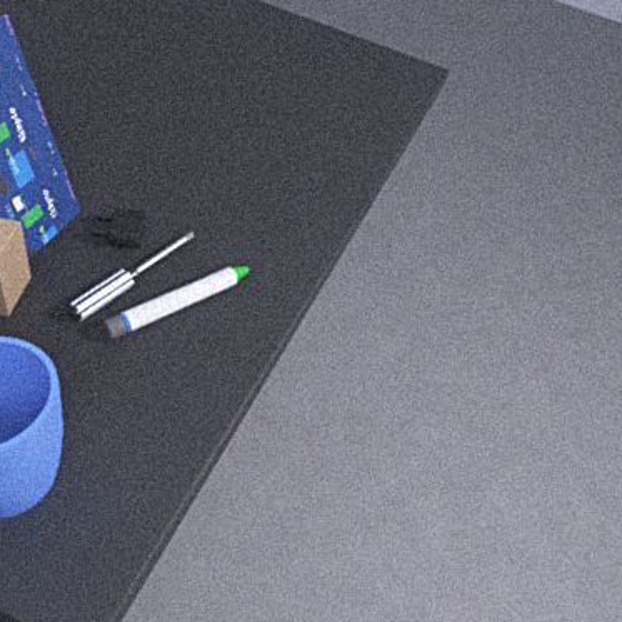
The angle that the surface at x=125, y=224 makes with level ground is 2°.
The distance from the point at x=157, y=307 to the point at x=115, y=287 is 43 millimetres.
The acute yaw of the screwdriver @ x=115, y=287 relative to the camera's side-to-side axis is 55°.
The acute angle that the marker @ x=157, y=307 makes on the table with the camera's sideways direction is 40°.
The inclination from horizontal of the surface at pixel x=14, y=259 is 90°.
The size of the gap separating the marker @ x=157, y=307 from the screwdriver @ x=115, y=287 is 16 millimetres.
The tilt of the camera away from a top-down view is 42°.
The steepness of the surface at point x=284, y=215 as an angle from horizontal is 0°.
